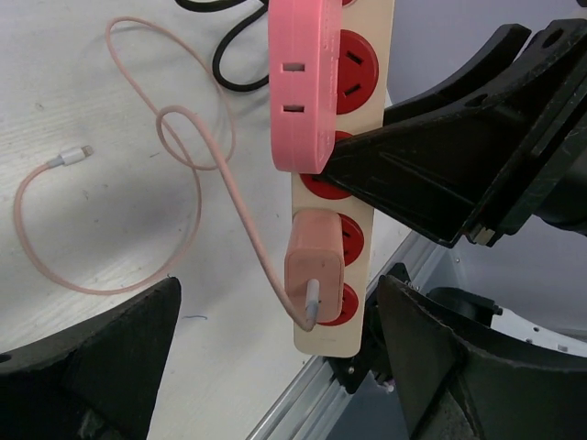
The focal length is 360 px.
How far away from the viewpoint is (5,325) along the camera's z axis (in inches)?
8.83

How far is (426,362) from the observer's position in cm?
9.6

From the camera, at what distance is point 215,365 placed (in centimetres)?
32.7

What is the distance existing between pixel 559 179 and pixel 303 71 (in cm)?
12.0

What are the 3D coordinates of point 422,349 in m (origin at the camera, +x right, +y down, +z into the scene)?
(0.034, 0.035, 0.099)

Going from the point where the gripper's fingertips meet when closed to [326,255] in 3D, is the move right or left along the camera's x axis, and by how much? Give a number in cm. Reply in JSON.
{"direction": "right", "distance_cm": 2.0}

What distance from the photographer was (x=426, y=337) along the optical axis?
9.6 cm

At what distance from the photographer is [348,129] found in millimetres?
176

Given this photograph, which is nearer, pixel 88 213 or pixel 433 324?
pixel 433 324

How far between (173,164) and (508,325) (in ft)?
1.22

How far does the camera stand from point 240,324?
1.142 feet

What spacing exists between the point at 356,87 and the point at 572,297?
66.5 centimetres

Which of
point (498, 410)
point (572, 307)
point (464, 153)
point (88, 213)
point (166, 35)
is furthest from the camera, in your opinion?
point (572, 307)

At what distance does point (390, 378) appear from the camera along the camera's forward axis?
51.3 cm

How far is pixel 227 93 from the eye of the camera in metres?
0.35

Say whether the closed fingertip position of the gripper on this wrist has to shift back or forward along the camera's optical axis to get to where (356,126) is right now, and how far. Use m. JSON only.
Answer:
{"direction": "forward", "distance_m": 0.026}

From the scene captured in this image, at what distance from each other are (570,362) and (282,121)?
9.8cm

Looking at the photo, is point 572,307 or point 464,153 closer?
point 464,153

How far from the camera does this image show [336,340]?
234 millimetres

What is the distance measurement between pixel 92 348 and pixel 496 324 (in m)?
0.40

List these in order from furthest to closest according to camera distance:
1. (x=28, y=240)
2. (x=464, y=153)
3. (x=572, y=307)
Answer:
(x=572, y=307), (x=28, y=240), (x=464, y=153)

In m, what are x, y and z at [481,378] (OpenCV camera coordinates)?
(0.035, 0.030, 0.068)

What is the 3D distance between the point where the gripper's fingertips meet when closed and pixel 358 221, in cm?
6.6

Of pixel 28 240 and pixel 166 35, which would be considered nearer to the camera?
pixel 28 240

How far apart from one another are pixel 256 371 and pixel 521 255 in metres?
0.53

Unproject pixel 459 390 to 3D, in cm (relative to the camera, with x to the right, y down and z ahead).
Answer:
(3.5, 3.7, 7.7)

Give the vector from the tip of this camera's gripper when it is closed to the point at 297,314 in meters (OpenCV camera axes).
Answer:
(0.007, 0.017, 0.012)
